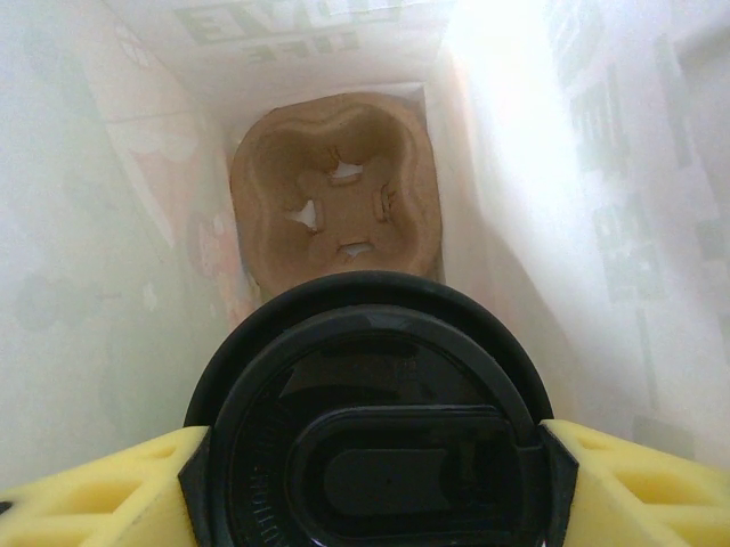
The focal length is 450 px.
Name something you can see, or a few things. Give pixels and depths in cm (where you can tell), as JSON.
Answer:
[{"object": "brown cardboard cup carrier", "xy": [337, 194]}, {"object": "white paper bag", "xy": [536, 171]}, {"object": "takeout coffee", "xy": [371, 422], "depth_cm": 8.1}]

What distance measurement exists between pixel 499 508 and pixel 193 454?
5.8cm

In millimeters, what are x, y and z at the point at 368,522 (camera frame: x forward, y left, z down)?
(83, 0, 47)

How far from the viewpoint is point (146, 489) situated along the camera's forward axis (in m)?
0.067

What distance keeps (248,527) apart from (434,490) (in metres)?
0.035

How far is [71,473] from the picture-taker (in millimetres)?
72

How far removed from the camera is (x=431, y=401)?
85mm

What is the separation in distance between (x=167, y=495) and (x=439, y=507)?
0.048m

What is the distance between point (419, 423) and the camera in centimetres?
8.1

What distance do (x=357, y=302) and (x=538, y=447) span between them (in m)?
0.044

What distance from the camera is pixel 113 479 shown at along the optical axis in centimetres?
7.1

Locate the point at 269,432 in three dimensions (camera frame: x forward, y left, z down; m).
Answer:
(0.083, 0.018, 0.030)

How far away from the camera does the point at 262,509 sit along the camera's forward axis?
82 millimetres

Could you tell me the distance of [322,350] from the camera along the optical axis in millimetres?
84

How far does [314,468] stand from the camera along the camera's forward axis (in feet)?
0.268
